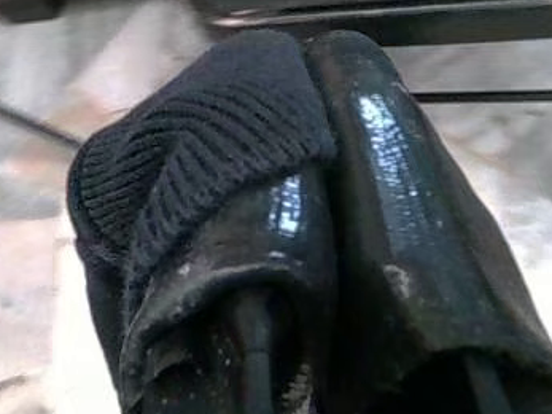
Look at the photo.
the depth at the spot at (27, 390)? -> Roughly 894 millimeters.
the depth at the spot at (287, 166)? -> Roughly 64 millimeters.
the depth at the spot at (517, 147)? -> Roughly 897 millimeters.
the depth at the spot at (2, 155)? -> Roughly 1092 millimeters.
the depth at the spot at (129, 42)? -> Roughly 1139 millimeters.
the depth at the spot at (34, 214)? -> Roughly 1021 millimeters.
